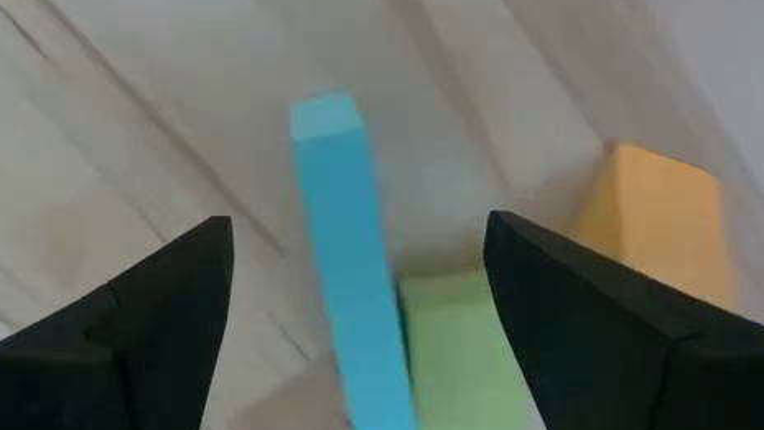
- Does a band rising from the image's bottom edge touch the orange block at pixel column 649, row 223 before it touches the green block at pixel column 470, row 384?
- No.
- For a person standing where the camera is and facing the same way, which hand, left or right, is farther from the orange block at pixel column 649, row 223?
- Left.
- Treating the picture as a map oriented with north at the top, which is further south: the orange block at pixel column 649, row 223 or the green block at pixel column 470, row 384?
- The green block.
